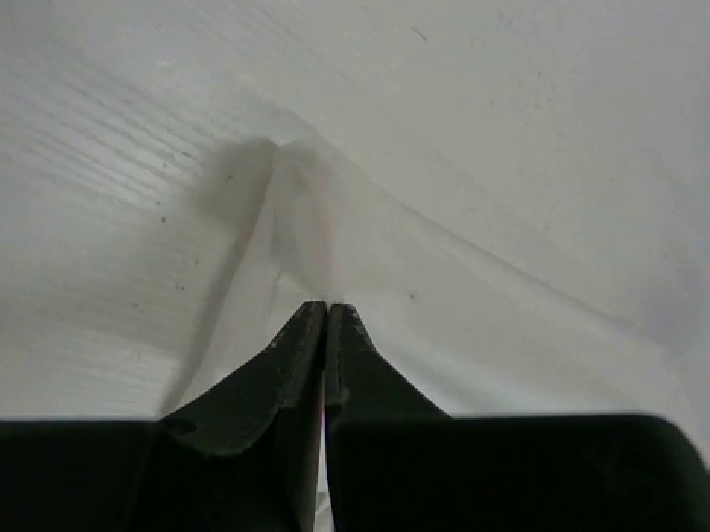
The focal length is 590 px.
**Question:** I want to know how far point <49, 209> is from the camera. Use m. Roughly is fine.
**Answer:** 0.17 m

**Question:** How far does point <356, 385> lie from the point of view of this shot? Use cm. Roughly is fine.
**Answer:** 9 cm

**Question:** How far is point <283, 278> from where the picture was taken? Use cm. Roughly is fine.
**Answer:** 23 cm

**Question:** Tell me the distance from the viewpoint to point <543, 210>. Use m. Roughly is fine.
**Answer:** 0.34 m

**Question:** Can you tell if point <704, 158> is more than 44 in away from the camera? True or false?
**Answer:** False

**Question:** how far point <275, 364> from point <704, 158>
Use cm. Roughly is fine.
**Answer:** 49 cm

